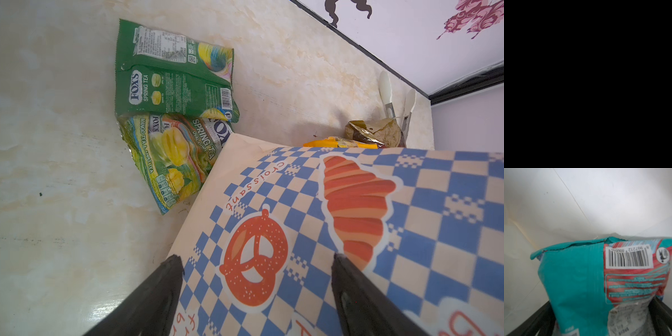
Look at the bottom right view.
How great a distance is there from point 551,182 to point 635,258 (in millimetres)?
92

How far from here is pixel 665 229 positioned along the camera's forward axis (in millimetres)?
66

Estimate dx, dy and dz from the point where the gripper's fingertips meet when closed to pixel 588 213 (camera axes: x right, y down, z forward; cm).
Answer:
(-1.3, -8.0, -0.8)

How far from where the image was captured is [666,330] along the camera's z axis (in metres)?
0.069

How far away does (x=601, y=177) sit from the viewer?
0.071 meters

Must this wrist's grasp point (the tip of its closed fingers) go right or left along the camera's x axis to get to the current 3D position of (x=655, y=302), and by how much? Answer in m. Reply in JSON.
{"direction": "right", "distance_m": 0.044}

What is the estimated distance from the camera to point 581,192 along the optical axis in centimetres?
8.1

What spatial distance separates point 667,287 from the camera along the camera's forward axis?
0.255ft

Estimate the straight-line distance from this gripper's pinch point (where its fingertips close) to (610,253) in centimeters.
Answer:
5.1

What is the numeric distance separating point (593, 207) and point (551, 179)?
1.62 inches

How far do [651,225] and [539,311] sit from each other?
11.1cm

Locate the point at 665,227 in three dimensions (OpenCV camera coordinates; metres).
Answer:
(0.062, -0.018, 0.066)

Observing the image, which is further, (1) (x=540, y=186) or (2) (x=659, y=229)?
(1) (x=540, y=186)

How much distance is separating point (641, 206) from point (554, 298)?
9.5 centimetres

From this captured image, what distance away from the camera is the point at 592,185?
0.075m

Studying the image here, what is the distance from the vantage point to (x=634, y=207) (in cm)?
7.0

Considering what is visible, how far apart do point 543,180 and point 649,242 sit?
101mm

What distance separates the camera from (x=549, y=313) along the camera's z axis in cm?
8.8

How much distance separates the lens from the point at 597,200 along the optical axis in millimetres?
79

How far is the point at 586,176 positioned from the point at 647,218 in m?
0.058

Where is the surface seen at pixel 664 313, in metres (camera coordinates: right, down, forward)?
(0.058, 0.043, 0.064)

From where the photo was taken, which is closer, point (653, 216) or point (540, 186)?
point (653, 216)

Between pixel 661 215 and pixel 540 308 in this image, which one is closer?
pixel 661 215

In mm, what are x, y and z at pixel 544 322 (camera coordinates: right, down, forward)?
(-33, 52, 83)
